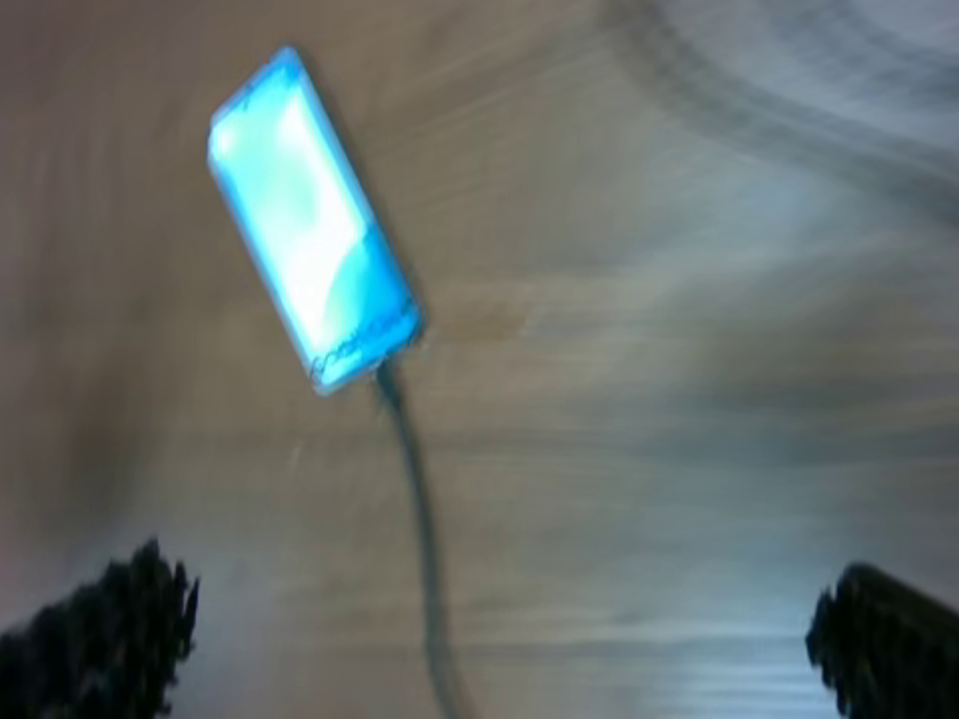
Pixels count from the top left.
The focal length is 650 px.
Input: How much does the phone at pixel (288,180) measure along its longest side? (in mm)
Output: 163
